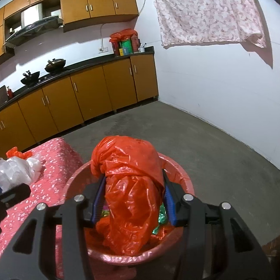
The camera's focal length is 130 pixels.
1. how far is it the white wall at pixel (220,90) to the dark countertop at pixel (69,71)
Use cm. Use a full sentence.
The distance separating the white wall at pixel (220,90) and the dark countertop at pixel (69,71) is roughly 160.8 centimeters.
2. how far the spot at (34,100) from the spot at (186,131)
Use cm. Use a full sentence.
The distance separating the spot at (34,100) and the spot at (186,131) is roughly 174.7 centimeters.
3. Give me the range from the camera to the dark countertop at pixel (69,71). Use cm. Use a full sentence.
Seen from the camera, the dark countertop at pixel (69,71) lies at a depth of 122.9 centimeters.
4. How far into the scene is the white wall at pixel (220,90), counting from the camera, in cm? Use a full sentence.
From the look of it, the white wall at pixel (220,90) is 98.8 centimeters from the camera.
